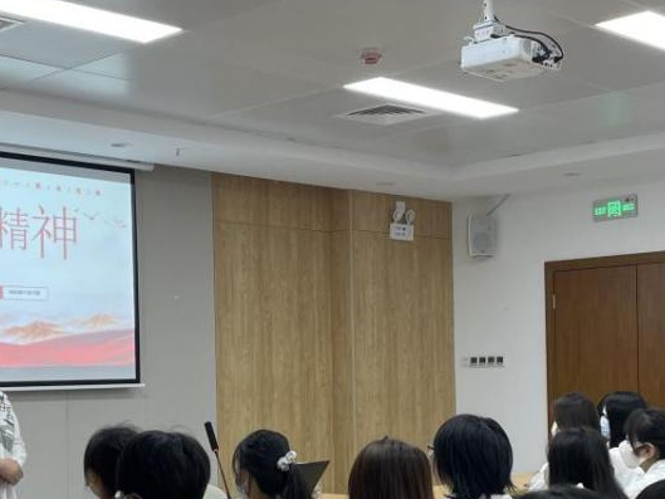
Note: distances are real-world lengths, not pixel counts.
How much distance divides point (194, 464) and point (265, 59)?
3878mm

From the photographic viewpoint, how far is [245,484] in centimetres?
439

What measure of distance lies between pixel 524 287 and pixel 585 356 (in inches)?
32.2

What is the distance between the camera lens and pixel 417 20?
544 centimetres

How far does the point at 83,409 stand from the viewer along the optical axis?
7.82 meters

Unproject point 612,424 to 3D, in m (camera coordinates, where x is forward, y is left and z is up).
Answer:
(6.42, -1.57, -0.97)

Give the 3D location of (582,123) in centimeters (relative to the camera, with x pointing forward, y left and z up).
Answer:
(765, -162, 80)

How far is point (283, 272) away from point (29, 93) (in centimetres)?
292

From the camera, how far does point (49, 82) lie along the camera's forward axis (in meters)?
6.51

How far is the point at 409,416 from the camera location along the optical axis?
31.9ft

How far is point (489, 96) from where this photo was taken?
689cm

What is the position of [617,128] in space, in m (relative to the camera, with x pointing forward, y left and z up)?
(7.82, -1.89, 0.79)

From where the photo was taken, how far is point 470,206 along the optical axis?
10.1m

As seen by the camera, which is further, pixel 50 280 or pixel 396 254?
pixel 396 254

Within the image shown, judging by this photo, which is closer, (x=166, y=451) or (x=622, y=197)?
(x=166, y=451)

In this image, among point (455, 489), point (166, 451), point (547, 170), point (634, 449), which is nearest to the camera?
point (166, 451)

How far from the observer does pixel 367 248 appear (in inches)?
375

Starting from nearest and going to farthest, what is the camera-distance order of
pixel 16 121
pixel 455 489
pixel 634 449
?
pixel 455 489
pixel 634 449
pixel 16 121

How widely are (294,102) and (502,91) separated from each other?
47.4 inches

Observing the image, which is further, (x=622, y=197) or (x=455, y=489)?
(x=622, y=197)

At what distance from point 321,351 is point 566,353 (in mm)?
1989

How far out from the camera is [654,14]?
540 cm

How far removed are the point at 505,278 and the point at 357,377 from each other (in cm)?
159
